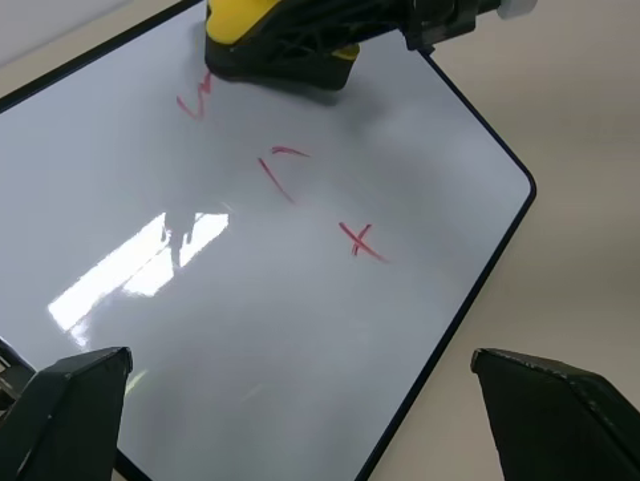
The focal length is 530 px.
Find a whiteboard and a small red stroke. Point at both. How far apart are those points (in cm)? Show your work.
Whiteboard: at (283, 249), depth: about 20.5 cm
Small red stroke: at (357, 238), depth: about 22.4 cm
Difference in the image plane: about 3.3 cm
Depth difference = 22.4 - 20.5 = 1.9 cm
Distance = sqrt(difference in the image plane^2 + depth difference^2) = sqrt(3.3^2 + 1.9^2) = 3.8 cm
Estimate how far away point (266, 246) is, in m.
0.201
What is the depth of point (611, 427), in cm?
6.7
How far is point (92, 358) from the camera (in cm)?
9.6
